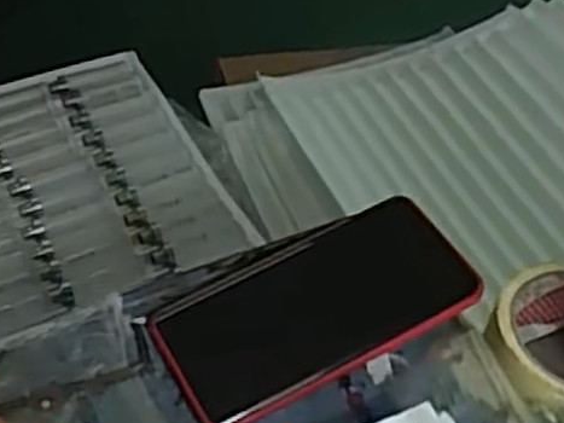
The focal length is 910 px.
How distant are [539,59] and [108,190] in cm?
53.0

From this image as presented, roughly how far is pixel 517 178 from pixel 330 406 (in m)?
0.67

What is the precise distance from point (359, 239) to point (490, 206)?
61.0 cm

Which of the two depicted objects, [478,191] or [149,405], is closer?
[149,405]

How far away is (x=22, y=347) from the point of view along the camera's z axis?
0.47 metres

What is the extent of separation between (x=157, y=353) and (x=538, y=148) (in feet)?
2.27

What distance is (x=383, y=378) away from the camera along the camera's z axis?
1.547 feet

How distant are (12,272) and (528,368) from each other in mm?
463

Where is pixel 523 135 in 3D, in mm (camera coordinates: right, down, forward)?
(269, -85, 1055)

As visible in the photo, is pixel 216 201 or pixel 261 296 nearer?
pixel 261 296

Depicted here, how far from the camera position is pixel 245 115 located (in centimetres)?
102.1

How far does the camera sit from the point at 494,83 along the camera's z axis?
3.499 ft

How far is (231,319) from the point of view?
49.0 centimetres

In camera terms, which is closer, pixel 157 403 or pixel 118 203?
pixel 157 403

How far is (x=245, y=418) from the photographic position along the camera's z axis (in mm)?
446

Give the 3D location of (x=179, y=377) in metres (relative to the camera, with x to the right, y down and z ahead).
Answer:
(-0.052, 0.085, 0.466)

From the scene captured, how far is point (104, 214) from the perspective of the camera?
841mm

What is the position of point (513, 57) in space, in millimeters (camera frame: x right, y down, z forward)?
(265, -177, 1076)

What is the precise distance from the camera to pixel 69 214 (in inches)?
32.97

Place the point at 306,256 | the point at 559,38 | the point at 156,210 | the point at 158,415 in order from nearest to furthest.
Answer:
the point at 158,415 < the point at 306,256 < the point at 156,210 < the point at 559,38

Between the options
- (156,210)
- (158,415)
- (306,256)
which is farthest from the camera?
(156,210)

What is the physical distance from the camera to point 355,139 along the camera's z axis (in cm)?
104.5

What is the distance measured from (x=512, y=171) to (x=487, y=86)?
10.1cm
